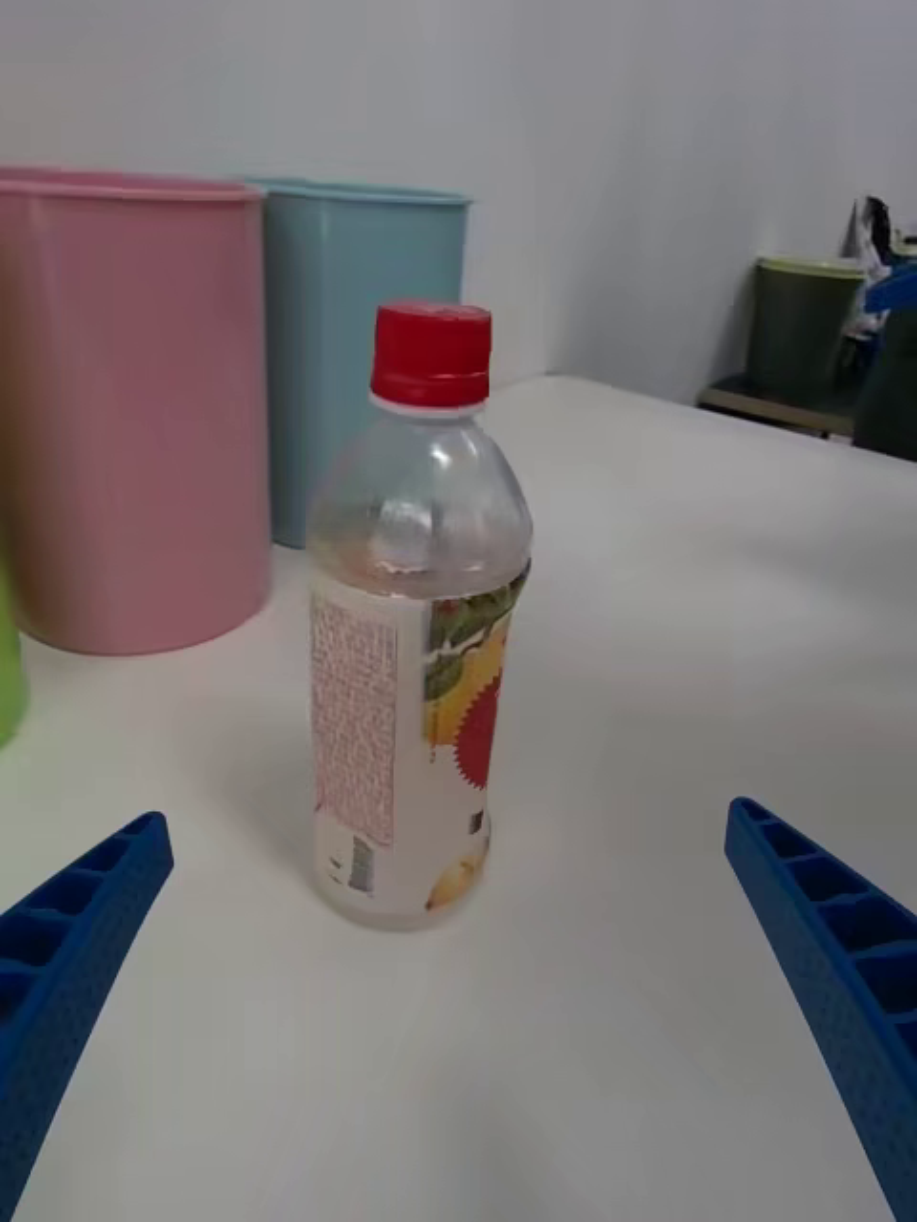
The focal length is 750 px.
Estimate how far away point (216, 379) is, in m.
0.359
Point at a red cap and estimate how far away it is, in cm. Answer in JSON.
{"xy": [415, 354], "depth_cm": 18.4}
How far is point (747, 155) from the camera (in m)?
1.252
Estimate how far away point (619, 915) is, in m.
0.277
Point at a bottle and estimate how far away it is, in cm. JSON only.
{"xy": [421, 554], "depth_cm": 19.7}
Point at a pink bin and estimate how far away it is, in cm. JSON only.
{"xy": [134, 405], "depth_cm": 33.9}
